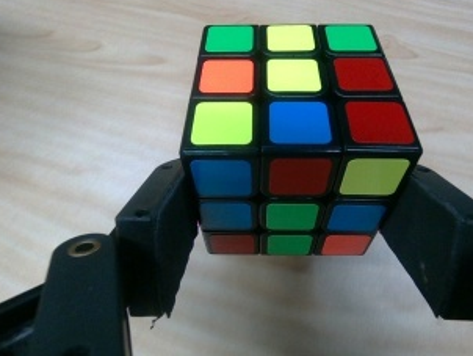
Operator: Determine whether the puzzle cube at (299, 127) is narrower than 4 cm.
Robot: no
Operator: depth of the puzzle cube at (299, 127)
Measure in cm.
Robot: about 7.3 cm
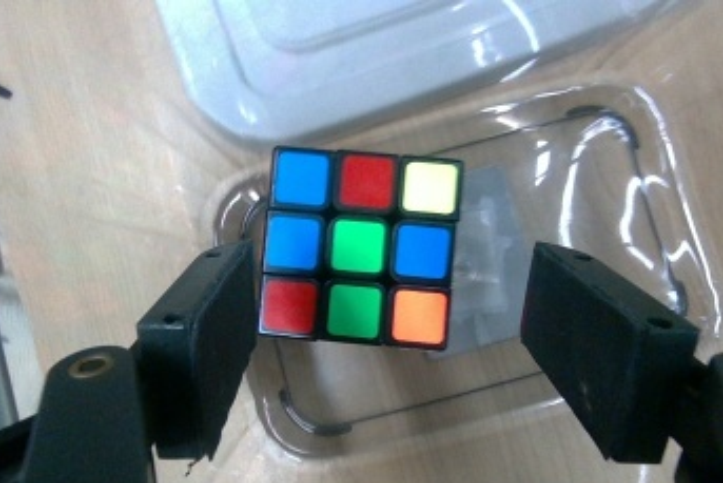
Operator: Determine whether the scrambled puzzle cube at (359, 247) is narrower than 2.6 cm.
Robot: no
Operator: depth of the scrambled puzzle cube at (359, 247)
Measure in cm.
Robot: about 13.3 cm
